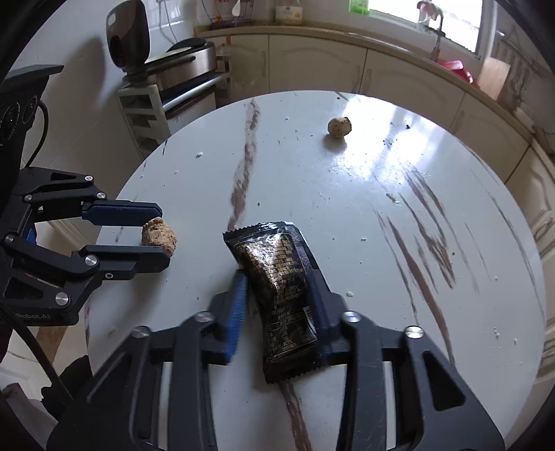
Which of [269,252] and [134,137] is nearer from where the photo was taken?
[269,252]

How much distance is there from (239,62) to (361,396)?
46.92 inches

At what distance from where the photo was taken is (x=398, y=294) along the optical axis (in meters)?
0.128

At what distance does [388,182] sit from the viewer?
18.9cm

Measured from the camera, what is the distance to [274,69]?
0.815m

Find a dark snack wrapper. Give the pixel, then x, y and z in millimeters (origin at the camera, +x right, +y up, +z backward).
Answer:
(281, 295), at (3, -36, -107)

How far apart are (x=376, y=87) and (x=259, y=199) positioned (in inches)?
33.92

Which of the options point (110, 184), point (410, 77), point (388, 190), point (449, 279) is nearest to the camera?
point (449, 279)

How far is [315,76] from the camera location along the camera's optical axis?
0.769 meters

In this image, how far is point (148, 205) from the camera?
13.2cm

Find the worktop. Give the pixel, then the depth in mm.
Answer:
[434, 295], 124 mm

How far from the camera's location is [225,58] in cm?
73.6

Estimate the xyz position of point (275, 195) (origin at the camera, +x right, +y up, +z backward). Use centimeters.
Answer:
(0.1, 2.4, -17.7)

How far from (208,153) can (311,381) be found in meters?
0.221

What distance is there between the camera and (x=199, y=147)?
0.218 m

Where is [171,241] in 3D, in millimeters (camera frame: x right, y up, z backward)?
(-66, -11, -125)

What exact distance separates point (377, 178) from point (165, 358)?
214mm

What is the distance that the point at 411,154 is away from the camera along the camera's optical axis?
0.221 m

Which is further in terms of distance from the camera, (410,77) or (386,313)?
(410,77)
